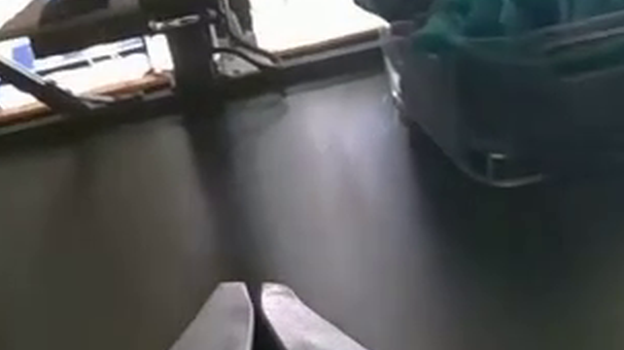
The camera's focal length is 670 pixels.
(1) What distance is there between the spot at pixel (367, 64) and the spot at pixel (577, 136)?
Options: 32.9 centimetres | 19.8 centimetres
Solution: 32.9 centimetres
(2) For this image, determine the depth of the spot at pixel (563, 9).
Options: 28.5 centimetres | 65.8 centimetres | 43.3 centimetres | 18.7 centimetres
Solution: 43.3 centimetres
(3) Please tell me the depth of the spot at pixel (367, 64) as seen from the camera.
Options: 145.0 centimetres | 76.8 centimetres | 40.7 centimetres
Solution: 76.8 centimetres
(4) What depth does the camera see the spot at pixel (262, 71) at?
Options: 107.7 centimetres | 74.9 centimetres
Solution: 74.9 centimetres
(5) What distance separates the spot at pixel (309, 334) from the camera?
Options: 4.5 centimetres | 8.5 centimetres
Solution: 8.5 centimetres
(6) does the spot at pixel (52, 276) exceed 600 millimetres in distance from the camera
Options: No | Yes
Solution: No
